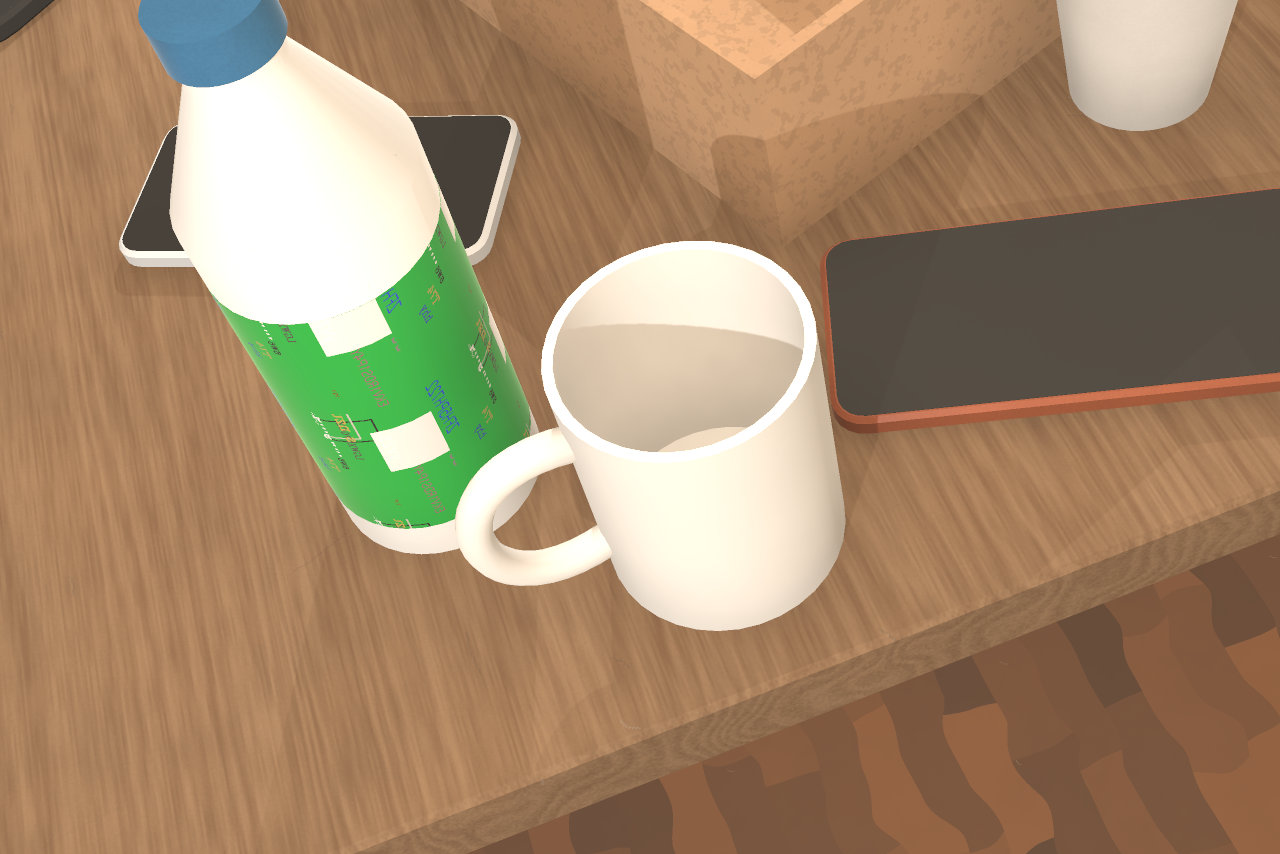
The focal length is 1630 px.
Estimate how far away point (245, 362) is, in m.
0.555
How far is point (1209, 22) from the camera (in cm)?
50.0
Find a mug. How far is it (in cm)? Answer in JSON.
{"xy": [676, 388], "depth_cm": 47.9}
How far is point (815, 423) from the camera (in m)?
0.416
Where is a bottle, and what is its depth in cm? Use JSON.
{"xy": [337, 269], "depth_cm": 39.3}
